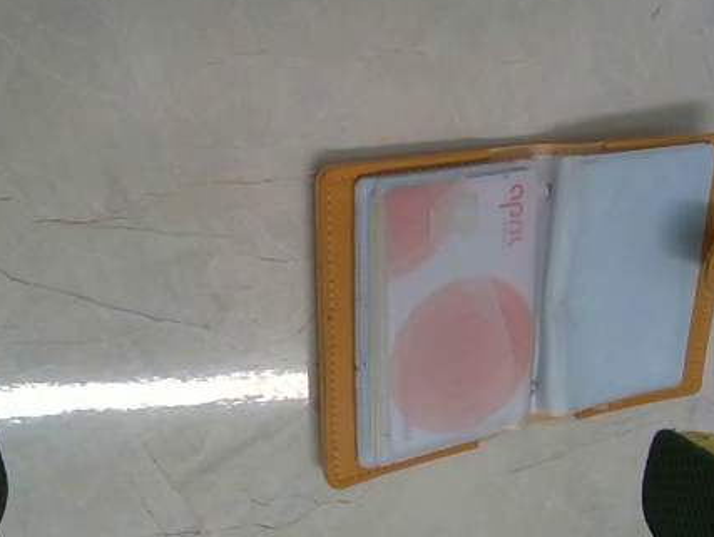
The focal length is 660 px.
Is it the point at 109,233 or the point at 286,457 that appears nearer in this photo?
the point at 109,233

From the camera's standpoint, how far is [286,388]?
203 mm

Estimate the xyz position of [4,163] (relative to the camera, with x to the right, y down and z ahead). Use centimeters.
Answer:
(-8.4, -2.5, 15.0)

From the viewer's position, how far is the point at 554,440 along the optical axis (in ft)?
0.863

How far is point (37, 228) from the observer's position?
157 millimetres

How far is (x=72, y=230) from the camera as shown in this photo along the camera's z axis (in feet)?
0.529

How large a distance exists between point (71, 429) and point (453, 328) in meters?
0.116

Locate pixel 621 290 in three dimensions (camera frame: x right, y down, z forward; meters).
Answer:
(0.091, 0.007, 0.232)

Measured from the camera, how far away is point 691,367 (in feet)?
0.862

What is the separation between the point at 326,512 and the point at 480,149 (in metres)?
0.129

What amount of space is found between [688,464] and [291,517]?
156mm

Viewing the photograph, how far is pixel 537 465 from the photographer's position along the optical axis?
263 mm

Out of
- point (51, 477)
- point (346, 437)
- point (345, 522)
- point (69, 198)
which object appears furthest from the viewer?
point (345, 522)

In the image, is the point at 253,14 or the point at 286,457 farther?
the point at 286,457

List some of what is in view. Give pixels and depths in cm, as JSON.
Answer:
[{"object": "pink disc", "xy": [453, 317], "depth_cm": 21.0}, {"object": "tan card holder", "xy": [341, 317], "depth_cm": 19.6}]

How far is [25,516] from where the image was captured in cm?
17.9

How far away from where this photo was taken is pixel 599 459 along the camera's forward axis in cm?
27.9

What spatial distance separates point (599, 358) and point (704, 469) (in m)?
0.161
